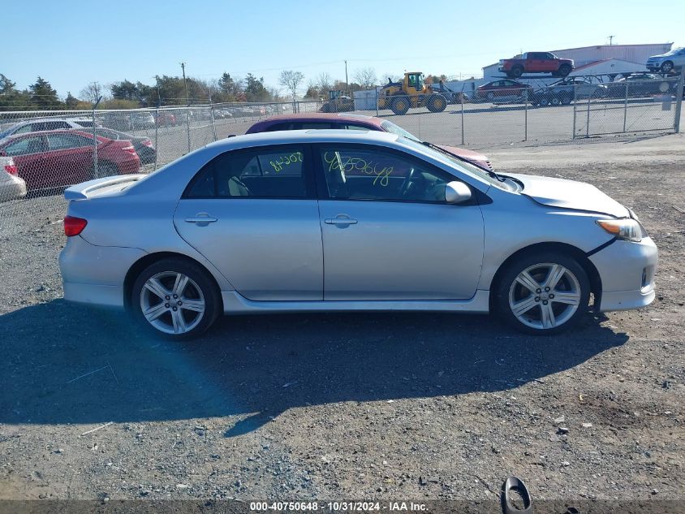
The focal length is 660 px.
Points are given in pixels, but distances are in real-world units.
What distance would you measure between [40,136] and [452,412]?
13.0m

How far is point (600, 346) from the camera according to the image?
507 cm

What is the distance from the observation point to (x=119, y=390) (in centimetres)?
462

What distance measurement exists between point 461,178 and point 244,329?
2245mm

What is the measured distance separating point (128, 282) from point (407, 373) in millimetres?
2429

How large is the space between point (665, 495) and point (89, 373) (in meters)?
3.88

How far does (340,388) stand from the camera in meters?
4.52

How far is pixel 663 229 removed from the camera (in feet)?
28.2

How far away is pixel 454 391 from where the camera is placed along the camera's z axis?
173 inches

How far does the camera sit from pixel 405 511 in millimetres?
3205

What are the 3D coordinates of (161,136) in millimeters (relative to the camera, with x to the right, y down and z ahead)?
(-4852, -3249, 17659)

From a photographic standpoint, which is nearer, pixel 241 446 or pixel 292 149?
pixel 241 446

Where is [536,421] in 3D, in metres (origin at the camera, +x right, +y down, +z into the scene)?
(1.18, 1.00, 4.00)

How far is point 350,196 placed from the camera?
5.26 m

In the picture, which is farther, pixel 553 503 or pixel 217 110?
pixel 217 110

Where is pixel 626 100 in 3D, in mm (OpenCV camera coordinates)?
(9523, -5259, 22057)

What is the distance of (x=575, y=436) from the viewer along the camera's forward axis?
3.82 metres

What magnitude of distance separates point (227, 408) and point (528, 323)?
246cm

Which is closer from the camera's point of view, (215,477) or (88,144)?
(215,477)

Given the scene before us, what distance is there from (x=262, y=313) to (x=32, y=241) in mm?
5782

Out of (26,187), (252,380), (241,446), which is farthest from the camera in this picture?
(26,187)

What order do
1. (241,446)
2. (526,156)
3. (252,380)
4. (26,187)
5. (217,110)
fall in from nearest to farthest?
(241,446)
(252,380)
(26,187)
(526,156)
(217,110)

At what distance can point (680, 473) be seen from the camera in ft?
11.2
